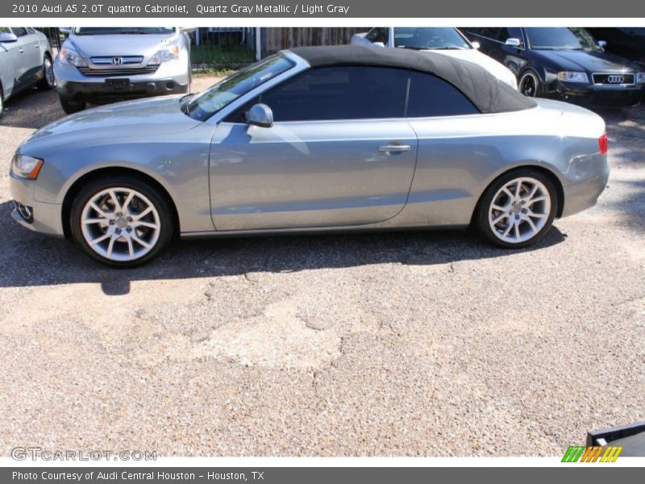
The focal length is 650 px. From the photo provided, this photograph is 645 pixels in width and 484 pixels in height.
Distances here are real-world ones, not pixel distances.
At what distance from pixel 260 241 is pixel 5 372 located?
90.4 inches

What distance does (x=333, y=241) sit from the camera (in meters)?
5.47

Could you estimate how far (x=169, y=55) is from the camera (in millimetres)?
8922

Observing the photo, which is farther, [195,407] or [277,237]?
[277,237]

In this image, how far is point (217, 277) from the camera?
4812mm

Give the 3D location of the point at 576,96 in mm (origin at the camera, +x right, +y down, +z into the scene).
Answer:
(3802, -2182, 9812)

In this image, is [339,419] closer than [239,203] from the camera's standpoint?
Yes

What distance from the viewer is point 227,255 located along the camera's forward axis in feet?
17.0

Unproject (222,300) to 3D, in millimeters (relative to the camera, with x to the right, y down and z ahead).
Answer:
(-688, 401, 4488)

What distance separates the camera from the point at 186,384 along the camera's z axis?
11.8ft

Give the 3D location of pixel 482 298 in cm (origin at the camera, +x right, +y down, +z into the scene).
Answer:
(113, 40, 462)

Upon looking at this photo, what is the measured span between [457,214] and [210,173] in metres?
1.97

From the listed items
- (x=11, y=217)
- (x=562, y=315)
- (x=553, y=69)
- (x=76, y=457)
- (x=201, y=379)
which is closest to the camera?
(x=76, y=457)

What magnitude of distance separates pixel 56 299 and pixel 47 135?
1.33 metres

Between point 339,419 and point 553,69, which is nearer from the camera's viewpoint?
point 339,419

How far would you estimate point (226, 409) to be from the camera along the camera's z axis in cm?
340

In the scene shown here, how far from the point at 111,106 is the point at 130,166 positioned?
1.22 meters

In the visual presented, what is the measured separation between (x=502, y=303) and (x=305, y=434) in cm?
195

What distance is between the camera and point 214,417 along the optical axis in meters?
3.34

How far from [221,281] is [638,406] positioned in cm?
280

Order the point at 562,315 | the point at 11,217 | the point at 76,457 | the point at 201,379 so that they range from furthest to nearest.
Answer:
1. the point at 11,217
2. the point at 562,315
3. the point at 201,379
4. the point at 76,457

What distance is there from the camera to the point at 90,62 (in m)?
8.62

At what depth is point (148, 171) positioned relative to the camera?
15.4ft
